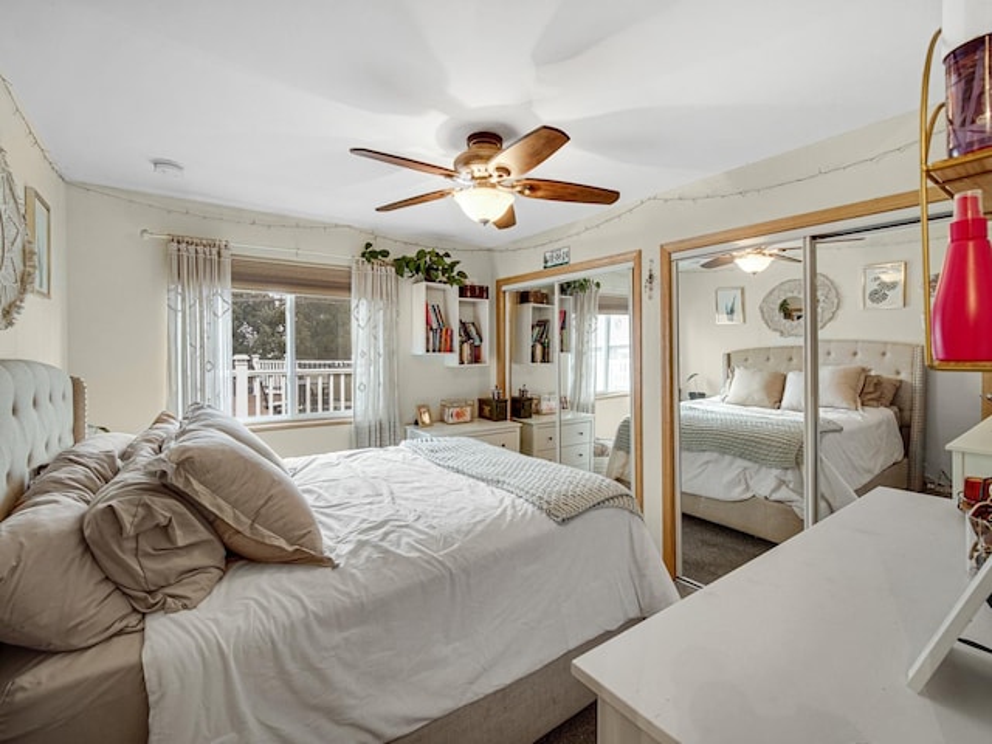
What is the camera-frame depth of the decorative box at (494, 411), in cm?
437.1
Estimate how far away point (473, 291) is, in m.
4.352
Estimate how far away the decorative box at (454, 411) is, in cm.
427.3
